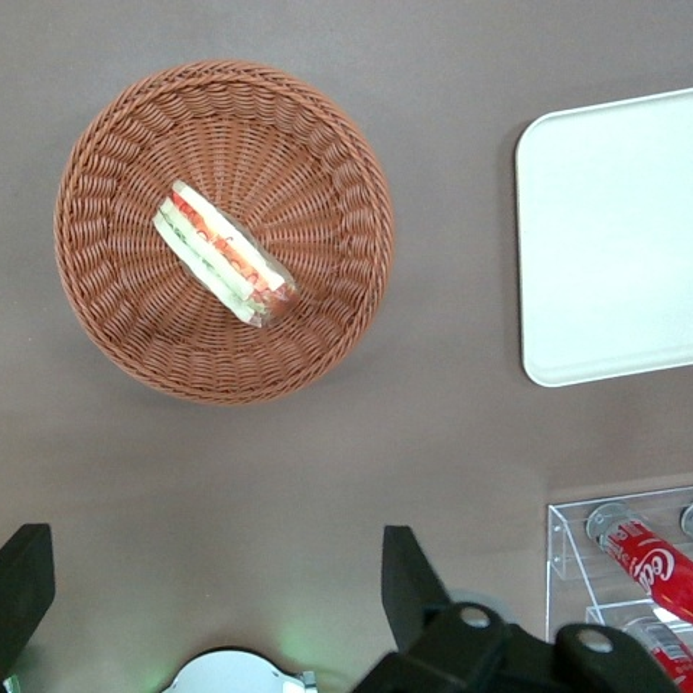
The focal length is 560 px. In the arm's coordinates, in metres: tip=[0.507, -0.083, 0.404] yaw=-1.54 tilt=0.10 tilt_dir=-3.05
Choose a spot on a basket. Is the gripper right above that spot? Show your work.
Basket: pixel (257, 140)
Going straight down, the gripper lands at: (246, 298)
Error right in the image ≈ 0.012 m
Error up in the image ≈ 0.145 m
Image right, in the arm's axes = (cos(yaw), sin(yaw)) = (cos(-1.54), sin(-1.54)) = (0.031, -1.000)
Image up, in the arm's axes = (-sin(yaw), cos(yaw)) = (1.000, 0.031)
Move = error right × image right + error up × image up = 0.012 × (0.031, -1.000) + 0.145 × (1.000, 0.031) = (0.145, -0.008) m
New position = tip + move = (0.507, -0.083) + (0.145, -0.008) = (0.652, -0.091) m
Length of the move = √(0.145² + (-0.008)²) = 0.145 m
Lined up (within 0.02 m)? 0.145 ≥ 0.02, so no
